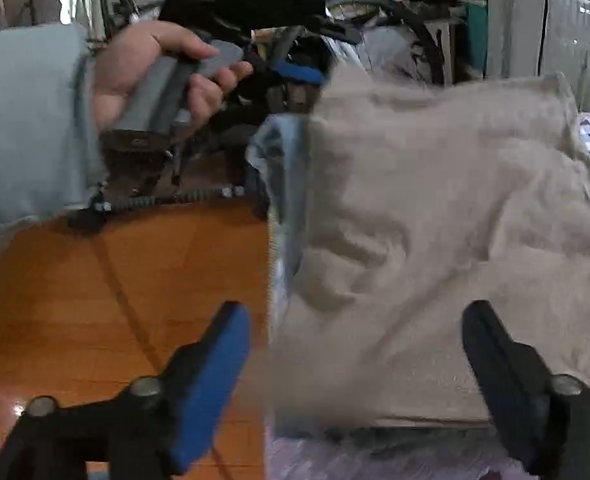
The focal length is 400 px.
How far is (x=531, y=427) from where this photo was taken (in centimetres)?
6.4

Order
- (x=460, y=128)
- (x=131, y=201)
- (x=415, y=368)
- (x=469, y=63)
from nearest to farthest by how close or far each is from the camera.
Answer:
(x=415, y=368), (x=460, y=128), (x=469, y=63), (x=131, y=201)

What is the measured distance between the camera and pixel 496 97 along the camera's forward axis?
34.5 centimetres

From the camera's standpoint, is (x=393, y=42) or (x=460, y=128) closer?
(x=460, y=128)

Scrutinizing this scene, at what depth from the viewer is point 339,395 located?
21.5 cm

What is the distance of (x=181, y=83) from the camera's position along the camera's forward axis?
0.852 ft

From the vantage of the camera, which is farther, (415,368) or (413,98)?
(413,98)

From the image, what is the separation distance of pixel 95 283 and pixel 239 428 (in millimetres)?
734

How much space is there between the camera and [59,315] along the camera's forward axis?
1.228 metres

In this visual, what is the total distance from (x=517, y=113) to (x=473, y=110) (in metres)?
0.045

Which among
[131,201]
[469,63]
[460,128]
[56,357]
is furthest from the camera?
[131,201]

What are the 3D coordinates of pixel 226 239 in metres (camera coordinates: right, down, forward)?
(-0.238, -0.001, 1.350)

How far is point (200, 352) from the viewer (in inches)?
3.77

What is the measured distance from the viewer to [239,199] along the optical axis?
149.5 centimetres

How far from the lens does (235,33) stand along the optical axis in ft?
0.965

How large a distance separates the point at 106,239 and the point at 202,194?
454mm

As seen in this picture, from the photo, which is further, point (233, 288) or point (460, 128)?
point (233, 288)

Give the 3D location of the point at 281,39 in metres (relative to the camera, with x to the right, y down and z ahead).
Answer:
(-0.053, -0.545, 0.989)

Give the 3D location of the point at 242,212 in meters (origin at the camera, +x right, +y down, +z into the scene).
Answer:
(-0.195, -0.097, 1.441)

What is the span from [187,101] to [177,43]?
4.6 centimetres

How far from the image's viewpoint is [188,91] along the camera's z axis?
263 mm

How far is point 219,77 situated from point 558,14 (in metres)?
0.984

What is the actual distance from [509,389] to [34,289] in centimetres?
169.7
